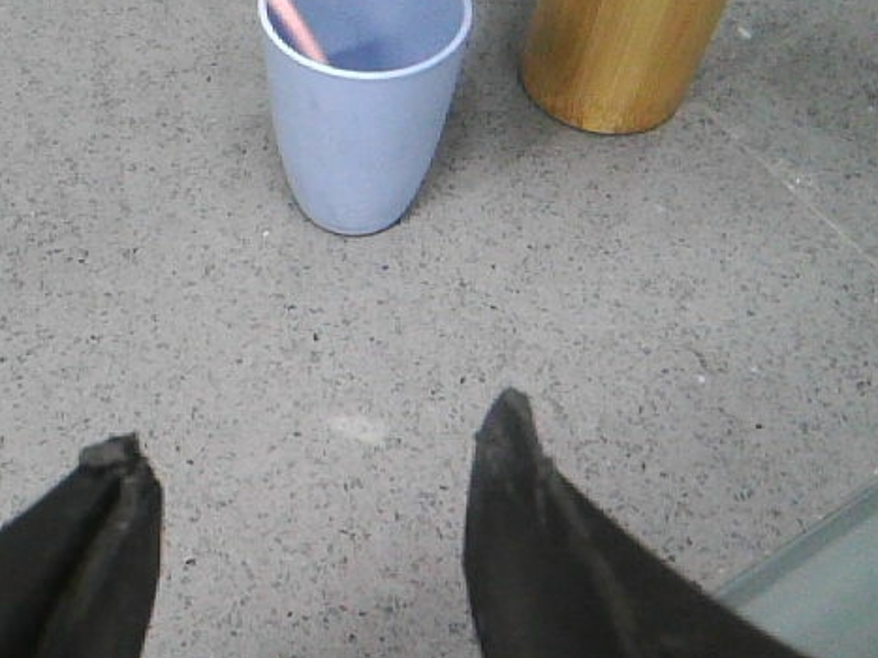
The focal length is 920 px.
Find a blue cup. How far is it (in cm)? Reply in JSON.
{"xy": [360, 121], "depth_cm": 33.5}
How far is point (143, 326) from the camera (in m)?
0.382
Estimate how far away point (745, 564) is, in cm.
33.0
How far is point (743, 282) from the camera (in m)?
0.401
